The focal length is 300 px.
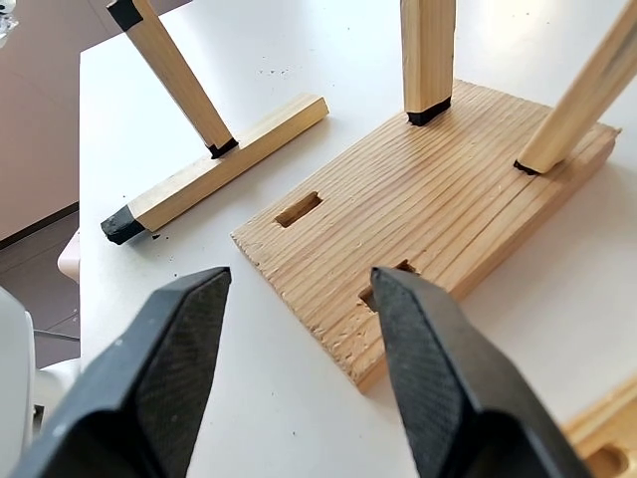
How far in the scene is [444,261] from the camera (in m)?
0.164

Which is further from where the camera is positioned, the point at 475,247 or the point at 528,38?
the point at 528,38

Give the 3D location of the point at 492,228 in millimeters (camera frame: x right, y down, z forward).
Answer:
(100, -16, 168)

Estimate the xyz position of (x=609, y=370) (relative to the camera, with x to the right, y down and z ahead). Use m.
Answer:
(0.135, 0.052, 0.135)

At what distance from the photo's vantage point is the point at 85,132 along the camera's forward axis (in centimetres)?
41.8

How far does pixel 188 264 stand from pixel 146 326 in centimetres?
18.5

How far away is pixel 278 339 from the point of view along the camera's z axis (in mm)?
186

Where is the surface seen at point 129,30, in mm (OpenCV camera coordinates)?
(-119, -148, 196)

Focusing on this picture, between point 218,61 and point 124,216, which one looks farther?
point 218,61

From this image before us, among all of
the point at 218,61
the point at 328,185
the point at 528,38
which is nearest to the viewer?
the point at 328,185

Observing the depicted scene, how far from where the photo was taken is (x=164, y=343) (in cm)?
6.2

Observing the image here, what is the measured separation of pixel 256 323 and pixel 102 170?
0.295 metres

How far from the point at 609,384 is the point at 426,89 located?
201 millimetres

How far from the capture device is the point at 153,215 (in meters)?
0.260

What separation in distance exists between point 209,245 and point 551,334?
8.98 inches

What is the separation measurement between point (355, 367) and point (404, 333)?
0.254 ft

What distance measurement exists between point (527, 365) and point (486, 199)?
0.093 m

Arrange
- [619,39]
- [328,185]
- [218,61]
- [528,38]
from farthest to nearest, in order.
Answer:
[218,61], [528,38], [328,185], [619,39]

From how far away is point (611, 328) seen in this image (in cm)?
14.4

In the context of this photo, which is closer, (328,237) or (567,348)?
(567,348)

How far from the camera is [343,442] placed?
147 millimetres

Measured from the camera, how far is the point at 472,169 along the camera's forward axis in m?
0.194

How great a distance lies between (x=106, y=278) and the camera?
0.830ft
